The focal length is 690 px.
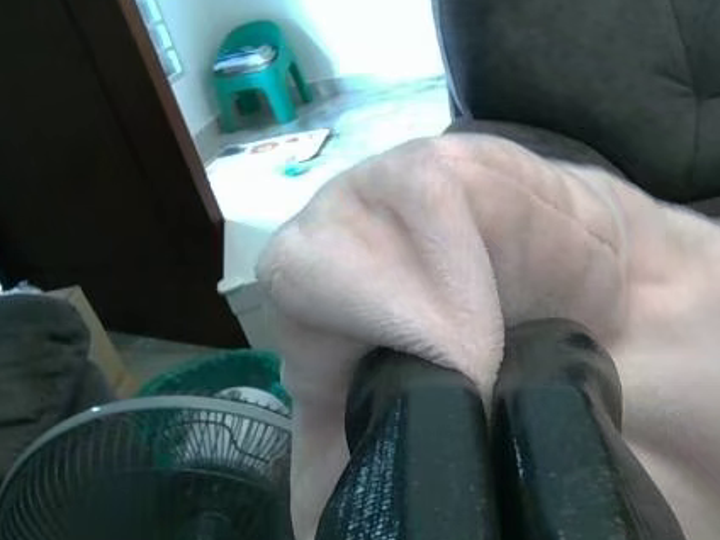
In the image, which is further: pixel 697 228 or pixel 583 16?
pixel 583 16

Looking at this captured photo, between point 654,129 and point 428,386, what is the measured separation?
2.842ft

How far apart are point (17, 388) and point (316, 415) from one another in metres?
0.664

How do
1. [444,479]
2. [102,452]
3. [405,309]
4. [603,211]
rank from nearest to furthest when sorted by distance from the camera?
[444,479] < [405,309] < [603,211] < [102,452]

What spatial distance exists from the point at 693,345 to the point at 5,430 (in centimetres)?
68.8

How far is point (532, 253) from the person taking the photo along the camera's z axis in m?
0.099

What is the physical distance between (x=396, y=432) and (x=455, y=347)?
0.060ft

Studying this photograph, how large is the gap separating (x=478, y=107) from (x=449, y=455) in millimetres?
906

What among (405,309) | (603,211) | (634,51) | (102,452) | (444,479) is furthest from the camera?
(634,51)

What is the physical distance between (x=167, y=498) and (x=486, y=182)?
0.523 m

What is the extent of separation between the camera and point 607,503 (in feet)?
0.191

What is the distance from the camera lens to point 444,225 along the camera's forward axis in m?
0.093

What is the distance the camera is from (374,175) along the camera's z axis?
0.102m

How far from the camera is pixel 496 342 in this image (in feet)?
0.284

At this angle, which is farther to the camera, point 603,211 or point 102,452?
point 102,452

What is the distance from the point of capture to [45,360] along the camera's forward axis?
28.38 inches

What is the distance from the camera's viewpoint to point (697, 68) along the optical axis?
32.54 inches

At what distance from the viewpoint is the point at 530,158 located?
107 mm

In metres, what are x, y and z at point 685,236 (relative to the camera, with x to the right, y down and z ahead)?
(0.060, -0.006, 0.122)

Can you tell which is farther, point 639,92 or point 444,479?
point 639,92

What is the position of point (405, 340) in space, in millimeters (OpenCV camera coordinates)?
(6, 9, 86)

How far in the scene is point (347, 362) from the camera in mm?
99

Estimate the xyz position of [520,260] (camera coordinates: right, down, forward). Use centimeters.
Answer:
(2.3, -0.1, 9.8)
